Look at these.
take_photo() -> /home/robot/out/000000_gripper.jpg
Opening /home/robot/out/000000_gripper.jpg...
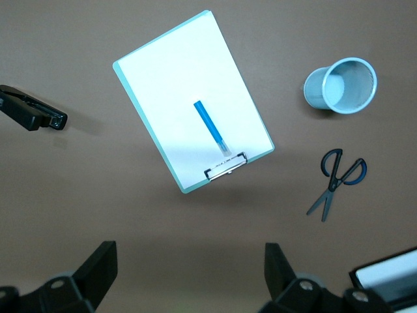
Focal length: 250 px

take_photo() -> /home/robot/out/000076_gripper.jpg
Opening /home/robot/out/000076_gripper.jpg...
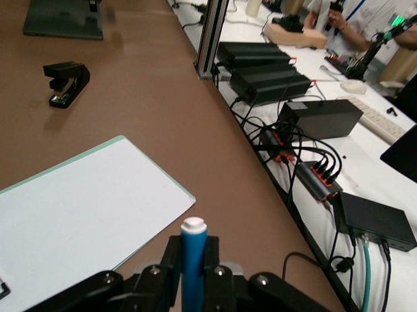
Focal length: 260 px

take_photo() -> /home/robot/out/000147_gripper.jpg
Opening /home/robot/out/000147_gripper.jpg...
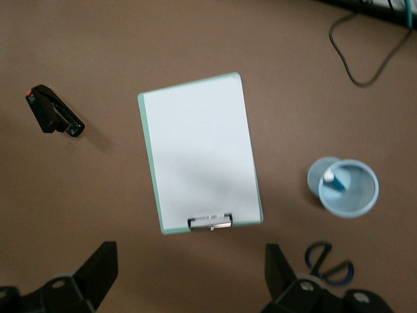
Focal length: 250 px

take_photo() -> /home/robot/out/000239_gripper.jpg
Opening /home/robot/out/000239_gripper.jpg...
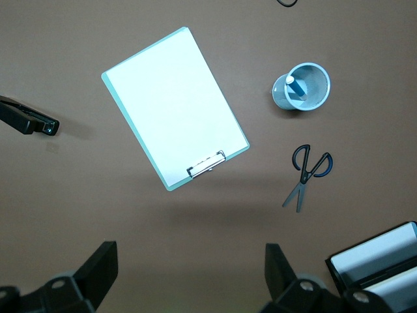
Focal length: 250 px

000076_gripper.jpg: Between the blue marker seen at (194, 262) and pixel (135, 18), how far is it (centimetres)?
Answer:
Roughly 107.7 centimeters in a straight line.
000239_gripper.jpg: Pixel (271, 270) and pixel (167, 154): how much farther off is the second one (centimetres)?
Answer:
Pixel (167, 154) is farther by 45.5 centimeters.
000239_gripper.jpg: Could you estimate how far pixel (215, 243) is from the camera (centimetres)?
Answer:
Maybe 61.6 centimeters.
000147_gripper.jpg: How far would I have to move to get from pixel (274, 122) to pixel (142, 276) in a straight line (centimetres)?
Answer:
44.4 centimeters or so.
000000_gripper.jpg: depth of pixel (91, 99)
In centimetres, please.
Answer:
Roughly 52.4 centimeters from the viewpoint.
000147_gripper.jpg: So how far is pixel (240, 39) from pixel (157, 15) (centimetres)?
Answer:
Around 18.7 centimeters, point to point.
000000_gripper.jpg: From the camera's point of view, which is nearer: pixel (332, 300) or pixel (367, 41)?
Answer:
It looks like pixel (332, 300) is nearer.
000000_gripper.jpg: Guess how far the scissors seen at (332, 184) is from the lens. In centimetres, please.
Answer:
Close to 53.8 centimeters.
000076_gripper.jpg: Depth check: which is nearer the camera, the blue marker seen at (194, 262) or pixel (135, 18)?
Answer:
Should be the blue marker seen at (194, 262).
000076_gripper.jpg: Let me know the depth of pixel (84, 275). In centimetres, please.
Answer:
It's 34.8 centimeters away.
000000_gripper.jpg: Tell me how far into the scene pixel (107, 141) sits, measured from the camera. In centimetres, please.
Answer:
About 54.0 centimeters from the camera.
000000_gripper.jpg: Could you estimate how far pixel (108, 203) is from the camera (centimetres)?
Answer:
Maybe 56.7 centimeters.
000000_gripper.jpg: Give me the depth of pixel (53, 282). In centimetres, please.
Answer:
Close to 10.5 centimeters.
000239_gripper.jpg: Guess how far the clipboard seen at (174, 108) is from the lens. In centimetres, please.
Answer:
Around 57.5 centimeters.
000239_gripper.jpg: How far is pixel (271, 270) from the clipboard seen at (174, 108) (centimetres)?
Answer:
About 48.8 centimeters apart.
